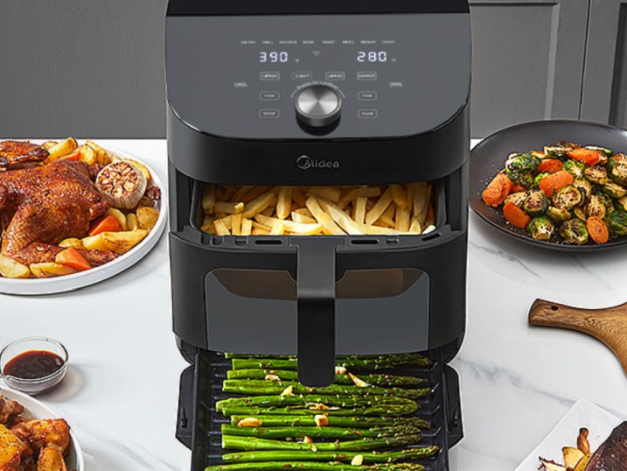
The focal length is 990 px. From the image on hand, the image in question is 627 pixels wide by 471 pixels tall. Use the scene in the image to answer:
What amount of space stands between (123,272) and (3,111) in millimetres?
1958

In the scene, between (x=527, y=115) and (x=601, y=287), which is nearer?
(x=601, y=287)

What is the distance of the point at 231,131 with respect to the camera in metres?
1.20

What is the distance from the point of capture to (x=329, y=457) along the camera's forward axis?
51.6 inches

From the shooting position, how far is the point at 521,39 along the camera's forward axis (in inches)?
131

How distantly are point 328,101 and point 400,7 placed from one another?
0.19 meters

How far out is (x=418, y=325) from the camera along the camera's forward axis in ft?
4.15

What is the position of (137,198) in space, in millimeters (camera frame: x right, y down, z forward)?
(-342, -72, 1931)

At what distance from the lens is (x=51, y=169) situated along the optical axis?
1905mm

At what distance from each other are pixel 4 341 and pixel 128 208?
40cm

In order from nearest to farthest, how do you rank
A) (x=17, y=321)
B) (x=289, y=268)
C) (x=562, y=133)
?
(x=289, y=268), (x=17, y=321), (x=562, y=133)

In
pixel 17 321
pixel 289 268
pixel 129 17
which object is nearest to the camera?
pixel 289 268

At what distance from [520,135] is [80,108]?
1.91m

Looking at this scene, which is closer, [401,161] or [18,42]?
[401,161]

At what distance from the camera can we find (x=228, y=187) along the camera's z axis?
1349 millimetres

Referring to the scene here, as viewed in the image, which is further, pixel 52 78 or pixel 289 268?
pixel 52 78

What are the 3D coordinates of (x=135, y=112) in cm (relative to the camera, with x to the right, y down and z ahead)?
(-63, -44, 352)

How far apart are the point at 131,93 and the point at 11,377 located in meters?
2.10

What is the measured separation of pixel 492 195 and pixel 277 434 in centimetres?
80

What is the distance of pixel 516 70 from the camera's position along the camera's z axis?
3385mm

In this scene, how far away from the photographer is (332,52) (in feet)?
4.05

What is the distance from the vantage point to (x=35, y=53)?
343 centimetres

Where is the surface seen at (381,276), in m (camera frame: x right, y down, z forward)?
(0.08, 0.05, 1.23)
